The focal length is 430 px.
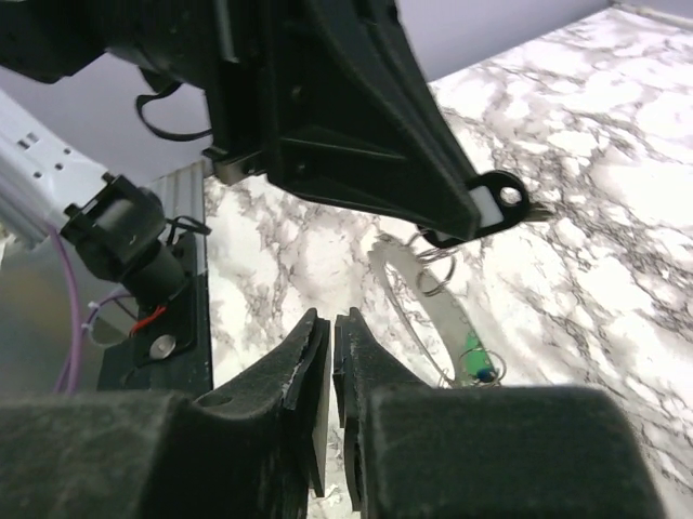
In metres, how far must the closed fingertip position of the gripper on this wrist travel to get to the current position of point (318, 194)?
0.052

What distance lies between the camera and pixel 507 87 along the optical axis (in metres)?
0.598

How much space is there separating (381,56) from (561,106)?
0.480 meters

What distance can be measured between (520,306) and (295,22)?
301mm

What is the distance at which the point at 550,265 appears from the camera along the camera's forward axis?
37.9 cm

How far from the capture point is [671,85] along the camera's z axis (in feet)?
1.629

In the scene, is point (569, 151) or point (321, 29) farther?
point (569, 151)

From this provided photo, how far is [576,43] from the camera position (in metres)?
0.623

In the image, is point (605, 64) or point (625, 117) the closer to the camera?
point (625, 117)

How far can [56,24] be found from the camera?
0.195 meters

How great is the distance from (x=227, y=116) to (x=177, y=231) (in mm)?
463

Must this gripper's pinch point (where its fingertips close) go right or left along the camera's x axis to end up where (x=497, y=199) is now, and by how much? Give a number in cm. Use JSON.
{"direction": "right", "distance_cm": 5.6}

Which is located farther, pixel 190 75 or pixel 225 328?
pixel 225 328

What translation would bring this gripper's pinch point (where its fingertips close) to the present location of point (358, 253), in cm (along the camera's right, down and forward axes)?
(1.6, -2.9, 31.2)

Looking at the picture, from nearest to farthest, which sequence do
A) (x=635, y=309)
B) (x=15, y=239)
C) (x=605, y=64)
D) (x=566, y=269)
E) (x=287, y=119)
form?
(x=287, y=119)
(x=635, y=309)
(x=566, y=269)
(x=605, y=64)
(x=15, y=239)

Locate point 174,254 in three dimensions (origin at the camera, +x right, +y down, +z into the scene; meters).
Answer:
(-0.225, -0.010, 0.545)

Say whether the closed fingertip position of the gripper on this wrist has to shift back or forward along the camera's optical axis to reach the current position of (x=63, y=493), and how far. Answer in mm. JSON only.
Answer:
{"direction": "back", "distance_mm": 116}

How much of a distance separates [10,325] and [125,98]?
353mm

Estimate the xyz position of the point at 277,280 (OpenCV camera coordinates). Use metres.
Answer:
(-0.079, 0.020, 0.469)

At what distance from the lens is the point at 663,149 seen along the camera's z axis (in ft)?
1.421

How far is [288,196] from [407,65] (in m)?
0.438

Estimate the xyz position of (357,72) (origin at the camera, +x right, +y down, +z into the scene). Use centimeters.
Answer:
(0.3, -6.0, 13.3)

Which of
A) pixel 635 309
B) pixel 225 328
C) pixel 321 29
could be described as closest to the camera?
pixel 321 29

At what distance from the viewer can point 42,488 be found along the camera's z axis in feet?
0.103

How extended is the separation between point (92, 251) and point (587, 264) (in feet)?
1.480

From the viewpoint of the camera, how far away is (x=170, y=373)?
1.385 feet

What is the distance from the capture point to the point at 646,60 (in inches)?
21.49
